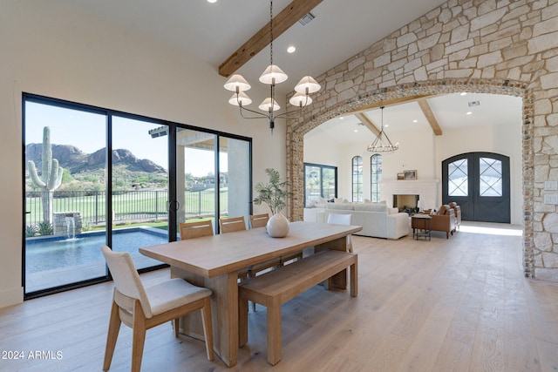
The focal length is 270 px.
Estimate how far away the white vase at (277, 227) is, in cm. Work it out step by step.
Edges: (277, 213), (277, 238)
Real span ≈ 25.5 cm
Span in the image = 238 - 213 = 25 px
Distance from the camera = focal length × real span / span in the image = 270 × 25.5 / 25 = 275.4 cm
